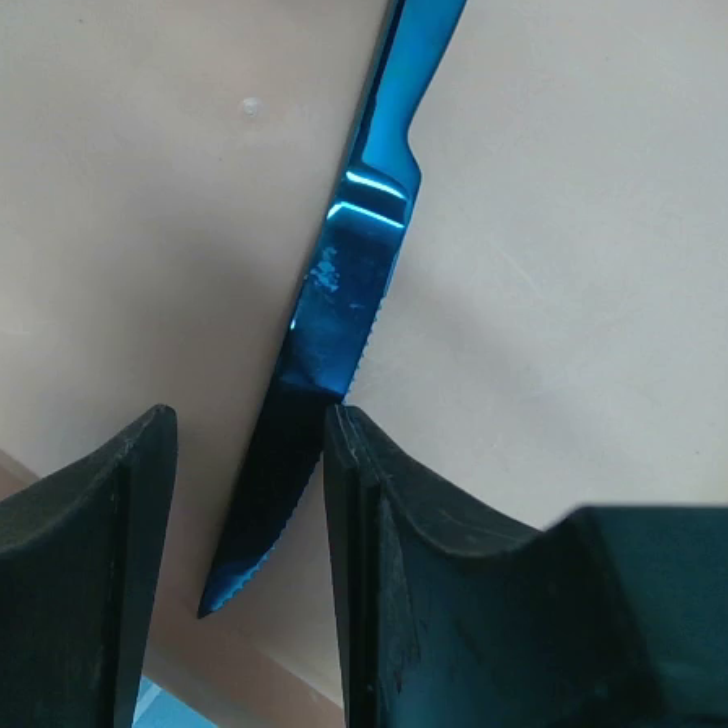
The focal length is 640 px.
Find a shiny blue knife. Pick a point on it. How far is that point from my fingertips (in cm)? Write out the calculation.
Where the fingertips would meet: at (249, 416), depth ≈ 14.9 cm
Shiny blue knife: at (377, 182), depth ≈ 15.1 cm
Forward = object depth − fingertip depth = 15.1 − 14.9 = 0.2 cm
Right of the fingertips ≈ 3.0 cm
Down from the fingertips ≈ -5.5 cm
Total distance = √(forward² + right² + down²) = √(0.2² + 3.0² + (-5.5)²) = 6.3 cm
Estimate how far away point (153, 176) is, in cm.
15.1
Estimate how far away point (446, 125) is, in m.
0.15
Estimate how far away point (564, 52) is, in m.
0.15
